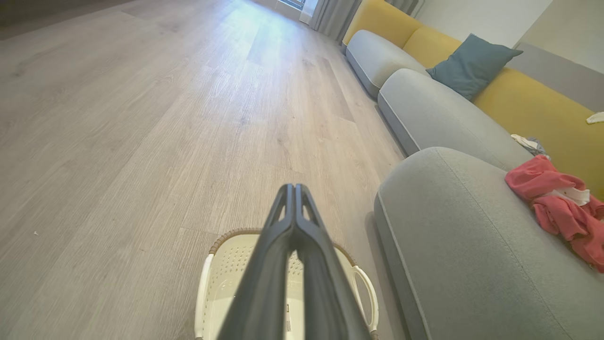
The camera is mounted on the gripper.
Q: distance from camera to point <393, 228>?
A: 63.9 cm
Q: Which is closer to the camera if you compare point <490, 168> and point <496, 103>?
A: point <490, 168>
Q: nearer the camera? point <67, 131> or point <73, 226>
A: point <73, 226>
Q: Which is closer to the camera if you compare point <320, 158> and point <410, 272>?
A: point <410, 272>
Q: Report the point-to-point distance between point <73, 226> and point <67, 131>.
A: 30.8 cm
